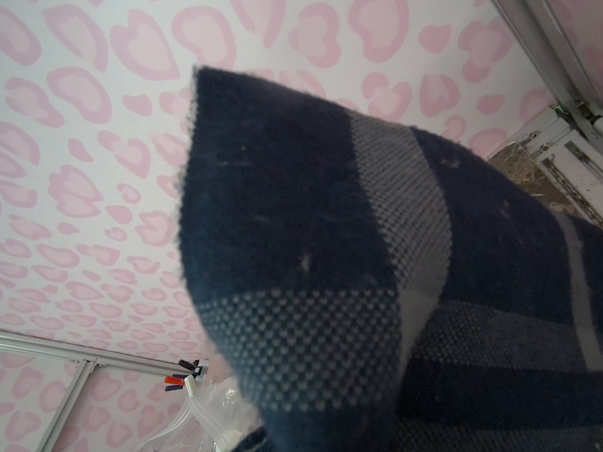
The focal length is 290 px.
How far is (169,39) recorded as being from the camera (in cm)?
37.7

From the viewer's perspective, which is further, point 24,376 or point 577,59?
point 24,376

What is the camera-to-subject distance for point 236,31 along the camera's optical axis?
14.25 inches

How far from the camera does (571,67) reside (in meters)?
0.310

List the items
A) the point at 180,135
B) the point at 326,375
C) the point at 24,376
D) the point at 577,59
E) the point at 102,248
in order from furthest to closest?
the point at 24,376 → the point at 102,248 → the point at 180,135 → the point at 577,59 → the point at 326,375

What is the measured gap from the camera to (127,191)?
0.546m

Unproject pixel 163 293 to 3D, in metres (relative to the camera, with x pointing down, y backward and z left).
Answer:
(0.154, -0.749, 0.327)

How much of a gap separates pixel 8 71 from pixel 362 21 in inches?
17.74

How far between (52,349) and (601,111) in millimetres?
1304

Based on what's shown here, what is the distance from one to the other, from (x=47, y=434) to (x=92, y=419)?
0.092m

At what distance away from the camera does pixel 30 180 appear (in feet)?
1.784

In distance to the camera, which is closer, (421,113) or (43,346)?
(421,113)

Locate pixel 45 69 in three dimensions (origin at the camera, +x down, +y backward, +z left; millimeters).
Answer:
(-184, -418, 320)

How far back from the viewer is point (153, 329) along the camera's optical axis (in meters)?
0.868

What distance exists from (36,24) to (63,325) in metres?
0.752

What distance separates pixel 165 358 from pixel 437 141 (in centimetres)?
111.7

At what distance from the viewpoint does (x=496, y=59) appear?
346 millimetres

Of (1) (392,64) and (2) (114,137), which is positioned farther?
(2) (114,137)

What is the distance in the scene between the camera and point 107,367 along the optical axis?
3.157 ft

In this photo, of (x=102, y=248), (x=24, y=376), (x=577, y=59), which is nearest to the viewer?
(x=577, y=59)

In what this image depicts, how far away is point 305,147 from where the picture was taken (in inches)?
2.78

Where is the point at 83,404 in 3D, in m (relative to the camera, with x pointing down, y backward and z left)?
(0.471, -0.891, 0.603)

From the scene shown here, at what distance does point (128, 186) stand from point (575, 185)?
658 mm
